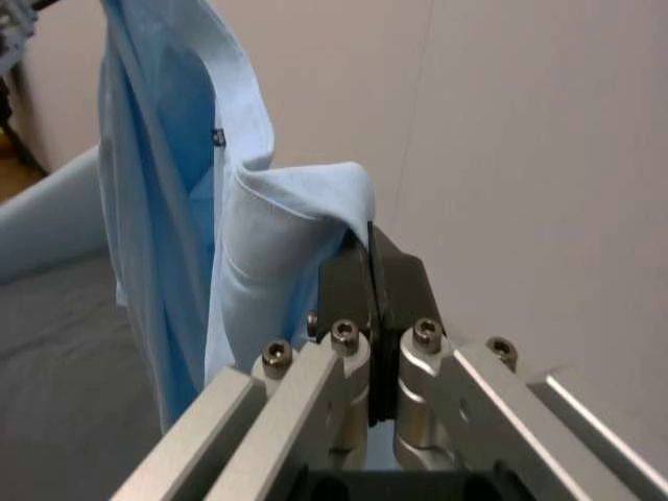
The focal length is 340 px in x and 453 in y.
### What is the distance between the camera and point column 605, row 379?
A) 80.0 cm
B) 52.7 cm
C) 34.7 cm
B) 52.7 cm

